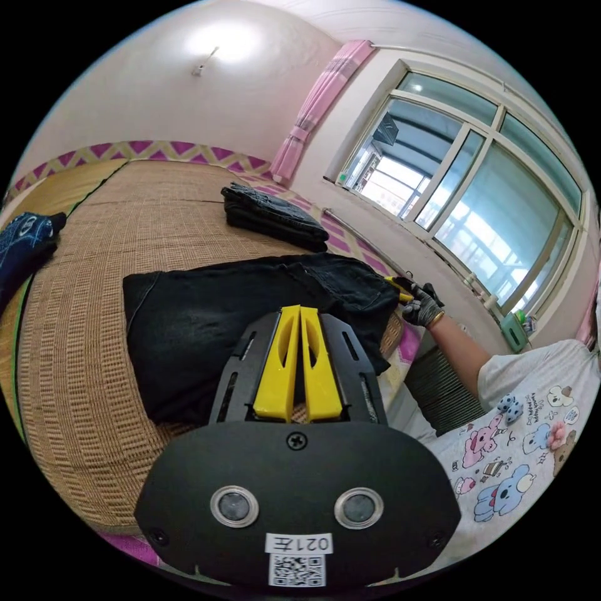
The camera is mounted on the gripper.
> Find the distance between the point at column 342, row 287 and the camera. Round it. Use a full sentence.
In camera coordinates, the point at column 342, row 287 has a depth of 46 cm.
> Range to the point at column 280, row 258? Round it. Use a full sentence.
The depth of the point at column 280, row 258 is 42 cm.
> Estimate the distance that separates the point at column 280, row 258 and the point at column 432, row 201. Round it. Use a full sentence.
From the point at column 280, row 258 to the point at column 432, row 201 it is 138 cm.
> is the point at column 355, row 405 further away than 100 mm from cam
no
